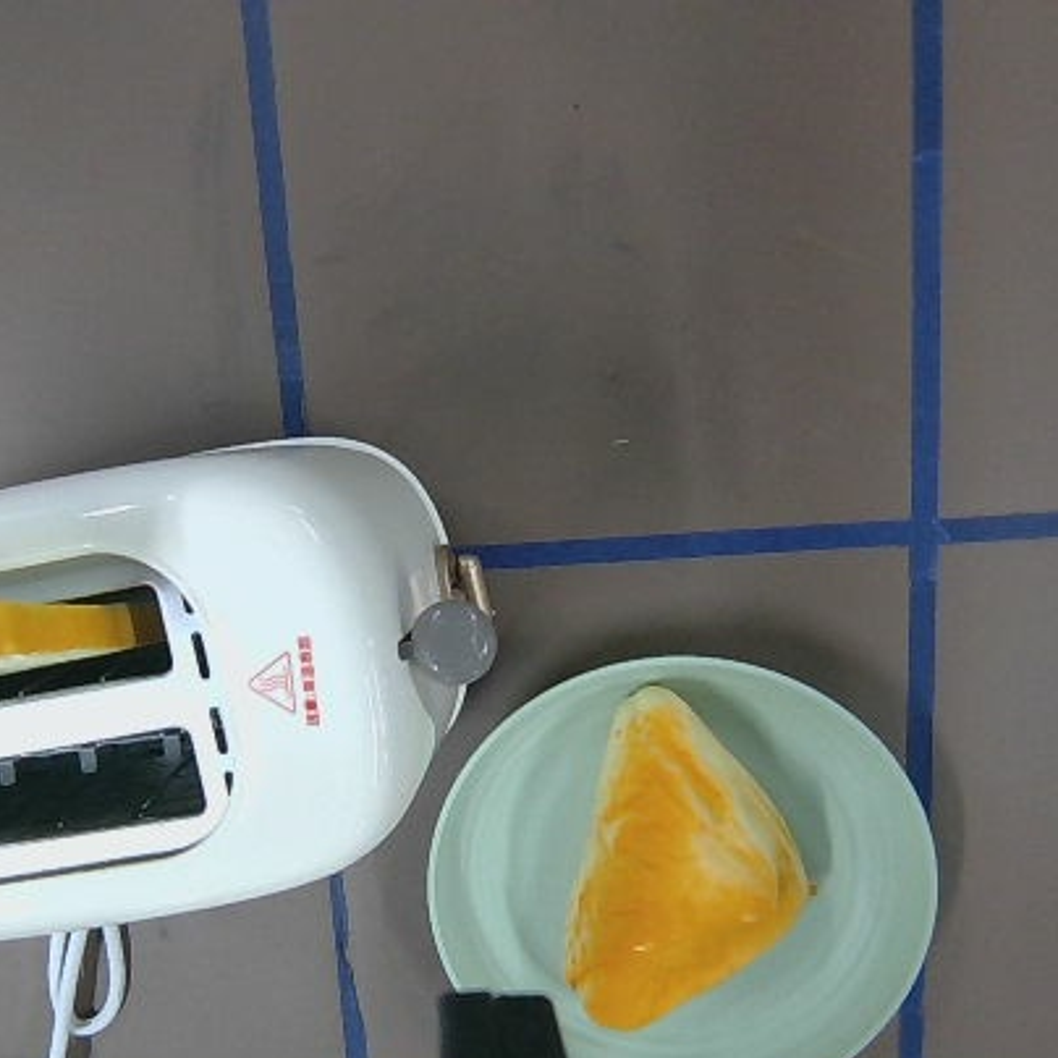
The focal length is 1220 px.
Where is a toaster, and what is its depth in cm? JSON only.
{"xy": [226, 760], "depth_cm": 34.4}
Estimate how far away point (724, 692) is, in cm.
47.6
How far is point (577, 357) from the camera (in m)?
0.46
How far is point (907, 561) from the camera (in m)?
0.47
